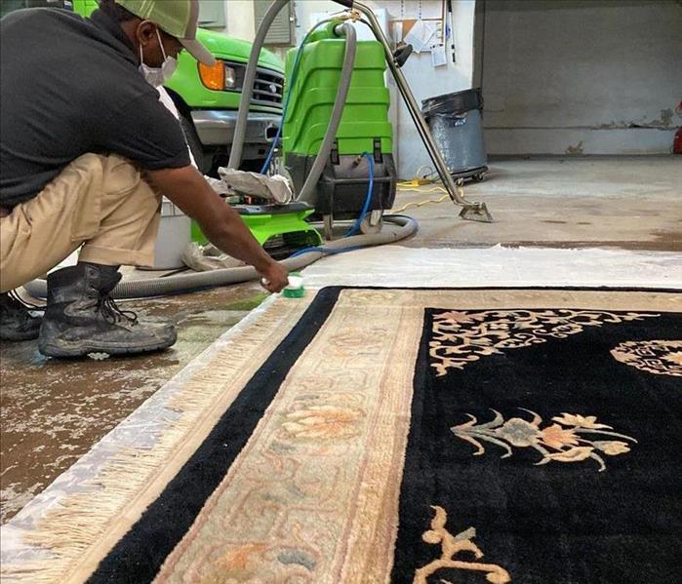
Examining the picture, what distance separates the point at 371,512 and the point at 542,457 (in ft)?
0.96

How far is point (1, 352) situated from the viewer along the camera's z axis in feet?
5.01

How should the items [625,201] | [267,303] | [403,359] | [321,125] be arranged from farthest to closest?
[625,201]
[321,125]
[267,303]
[403,359]

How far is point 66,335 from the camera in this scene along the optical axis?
4.73 feet

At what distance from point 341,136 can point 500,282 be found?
3.37ft

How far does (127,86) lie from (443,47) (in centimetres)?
506

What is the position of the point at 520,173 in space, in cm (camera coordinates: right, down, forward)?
(173, -115, 627)

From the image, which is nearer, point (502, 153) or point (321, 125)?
point (321, 125)

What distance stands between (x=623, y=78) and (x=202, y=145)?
7.45 m

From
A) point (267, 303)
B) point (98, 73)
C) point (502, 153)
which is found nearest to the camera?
point (98, 73)

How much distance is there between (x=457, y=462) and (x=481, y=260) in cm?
154

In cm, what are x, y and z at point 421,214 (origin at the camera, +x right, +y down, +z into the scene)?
(45, -44, 369)

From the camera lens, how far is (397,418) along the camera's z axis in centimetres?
107

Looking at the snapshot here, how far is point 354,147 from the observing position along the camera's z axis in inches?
106

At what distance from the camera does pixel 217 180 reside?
2.44m

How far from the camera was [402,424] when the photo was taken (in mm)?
1045

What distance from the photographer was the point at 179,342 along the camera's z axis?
157 centimetres

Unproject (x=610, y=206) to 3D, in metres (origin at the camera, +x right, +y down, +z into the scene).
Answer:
(1.58, -0.50, 3.81)

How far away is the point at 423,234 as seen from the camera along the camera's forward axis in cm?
301

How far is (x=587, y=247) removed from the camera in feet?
8.59

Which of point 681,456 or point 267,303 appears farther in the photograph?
point 267,303

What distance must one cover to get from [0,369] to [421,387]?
912 millimetres
